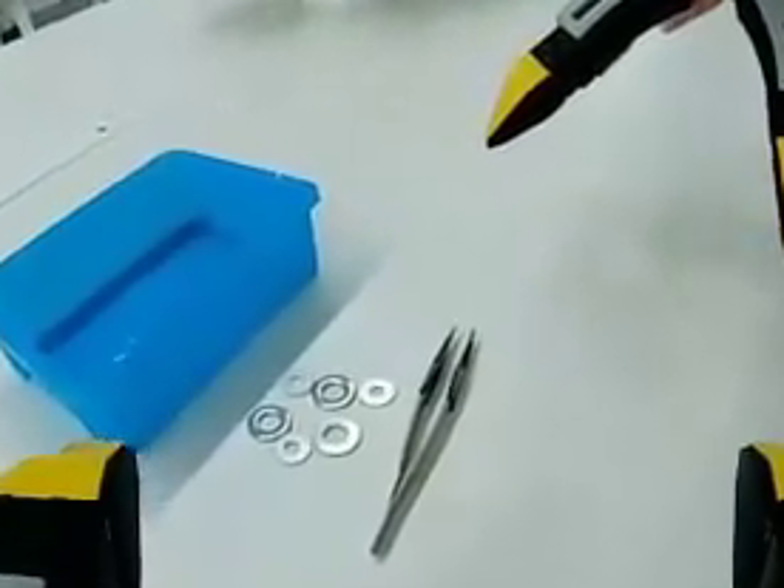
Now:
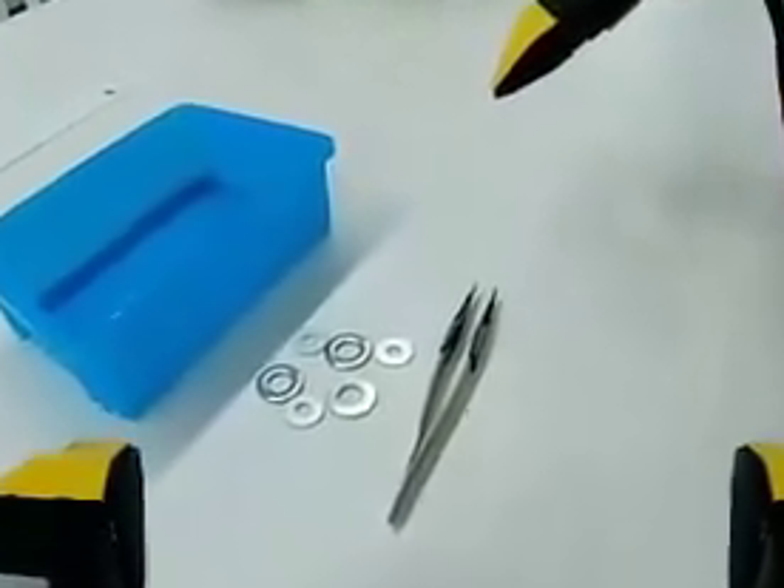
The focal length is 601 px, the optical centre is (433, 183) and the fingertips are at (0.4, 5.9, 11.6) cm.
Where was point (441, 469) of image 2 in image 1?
[421, 503]
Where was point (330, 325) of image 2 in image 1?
[317, 366]
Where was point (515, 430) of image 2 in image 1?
[498, 468]
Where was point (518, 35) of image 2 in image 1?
[511, 87]
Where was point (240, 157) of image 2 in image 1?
[229, 203]
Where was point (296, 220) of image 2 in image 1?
[285, 263]
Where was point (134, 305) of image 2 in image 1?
[133, 347]
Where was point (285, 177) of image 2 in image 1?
[273, 223]
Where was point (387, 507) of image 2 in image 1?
[370, 538]
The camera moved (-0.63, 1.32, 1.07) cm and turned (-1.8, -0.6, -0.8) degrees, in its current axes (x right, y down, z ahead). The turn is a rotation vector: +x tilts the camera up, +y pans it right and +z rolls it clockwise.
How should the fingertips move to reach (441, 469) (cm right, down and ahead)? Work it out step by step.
Same point in image 1: (421, 503)
Lens distortion: too large to triangulate
Depth ≈ 19.5 cm
Right of the camera ≈ 0.3 cm
Down from the camera ≈ 10.1 cm
From the fingertips = (right, down, depth) - fingertips = (0.3, 10.1, 19.5) - (0.4, 5.9, 11.6) = (-0.1, 4.2, 7.9) cm
Between the fingers? no
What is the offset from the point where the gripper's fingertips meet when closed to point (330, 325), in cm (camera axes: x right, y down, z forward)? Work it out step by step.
Same point in image 1: (317, 366)
Lens distortion: too large to triangulate
Depth ≈ 25.7 cm
Right of the camera ≈ -4.5 cm
Down from the camera ≈ 6.3 cm
From the fingertips = (right, down, depth) - fingertips = (-4.5, 6.3, 25.7) - (0.4, 5.9, 11.6) = (-4.9, 0.4, 14.1) cm
Between the fingers? no
